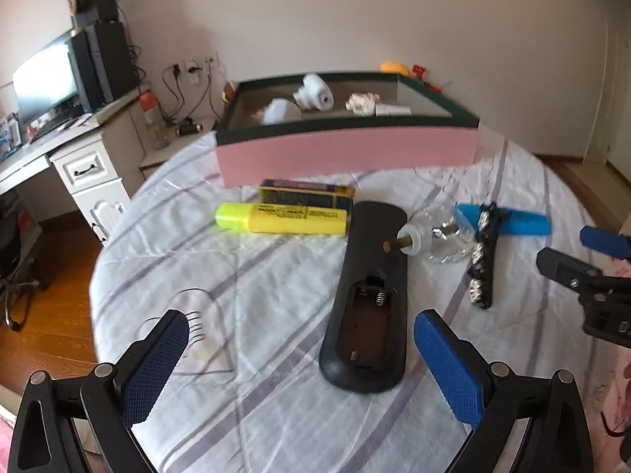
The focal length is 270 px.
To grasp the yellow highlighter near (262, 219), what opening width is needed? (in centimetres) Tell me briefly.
That'd be about 2 cm.
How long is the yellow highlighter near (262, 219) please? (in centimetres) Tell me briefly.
I'd say 10 cm.
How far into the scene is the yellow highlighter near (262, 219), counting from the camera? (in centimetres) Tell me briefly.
Its depth is about 20 cm.
